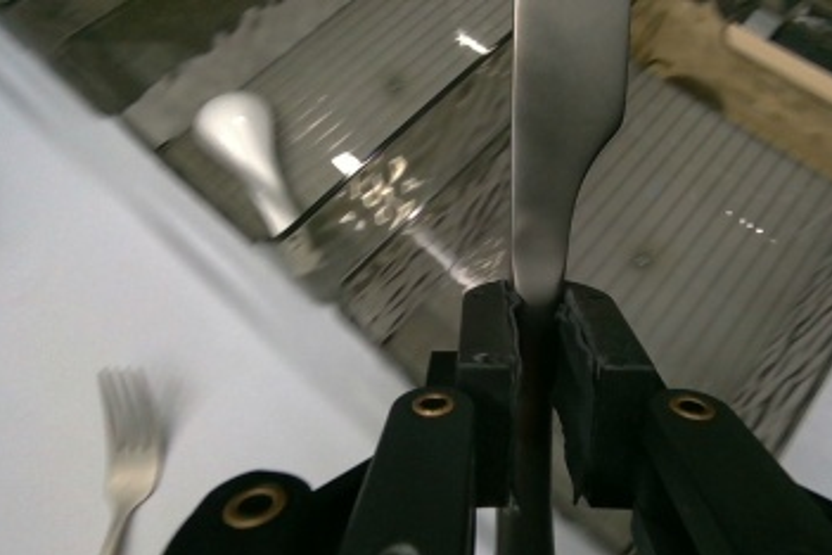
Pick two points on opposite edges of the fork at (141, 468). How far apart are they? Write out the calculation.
True size ≈ 2.4 cm
Edges: (110, 468), (160, 469)
Apparent size = sqrt((160 - 110)^2 + (469 - 468)^2) = 50 px
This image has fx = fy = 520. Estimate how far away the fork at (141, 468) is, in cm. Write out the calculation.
Depth = focal length * true size / apparent size = 520 * 2.4 / 50 = 25.0 cm
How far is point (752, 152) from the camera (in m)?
0.299
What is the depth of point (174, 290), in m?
0.269
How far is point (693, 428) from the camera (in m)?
0.064
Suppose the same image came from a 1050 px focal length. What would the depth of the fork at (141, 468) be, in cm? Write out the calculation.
Depth = focal length * true size / apparent size = 1050 * 2.4 / 50 = 50.4 cm
